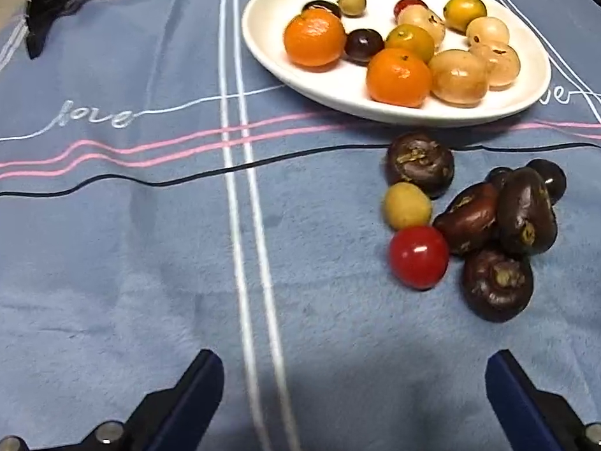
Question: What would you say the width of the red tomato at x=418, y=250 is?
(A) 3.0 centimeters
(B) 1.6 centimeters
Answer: A

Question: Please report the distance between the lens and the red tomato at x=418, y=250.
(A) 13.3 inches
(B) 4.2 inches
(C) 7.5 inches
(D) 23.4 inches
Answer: C

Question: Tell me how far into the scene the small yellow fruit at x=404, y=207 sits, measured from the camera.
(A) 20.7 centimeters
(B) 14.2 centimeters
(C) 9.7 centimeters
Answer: A

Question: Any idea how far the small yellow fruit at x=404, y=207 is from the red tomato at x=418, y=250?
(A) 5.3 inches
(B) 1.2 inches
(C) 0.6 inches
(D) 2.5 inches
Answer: B

